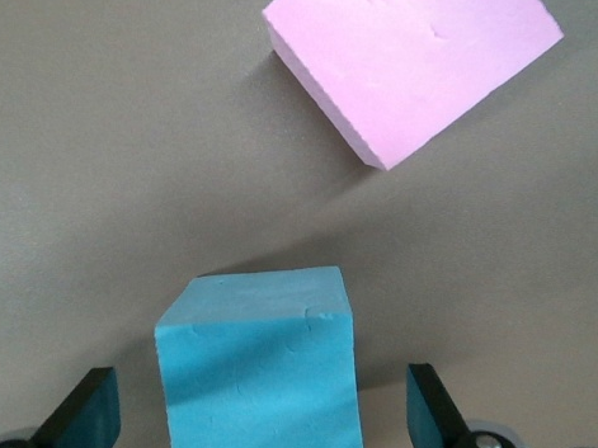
**Question:** If the arm reached for the image centre instead of the pink block at (411,37), which way would it be off from the pink block at (411,37), right or left?
**Answer:** left

**Question:** With x set to the light blue block at (262,395)'s center column, would img[:, :x] contain the pink block at (411,37)'s center?
**Answer:** no

